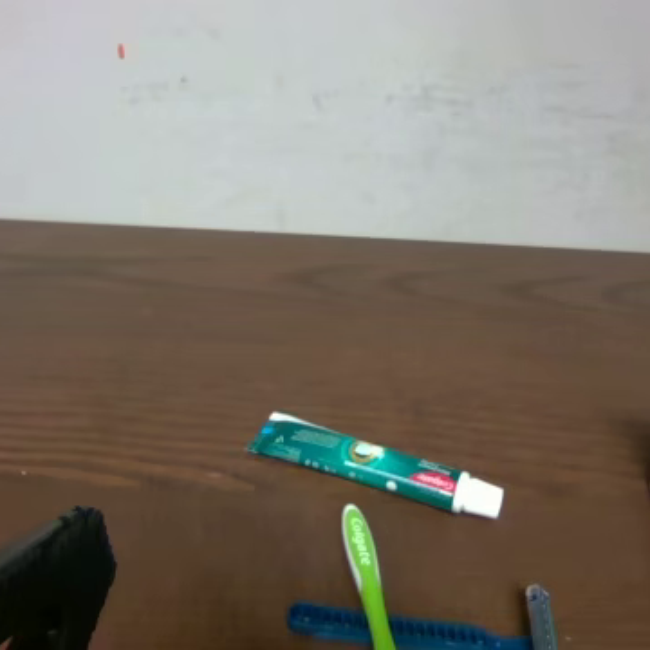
To be level with the toothpaste @ column 295, row 441, the gripper must still advance 7.9 inches.
The gap between the jaw tips and the green toothbrush @ column 356, row 529 is about 7.6 inches.
The sideways correction needed to align the end effector with the toothpaste @ column 295, row 441 is 1.8 inches left.
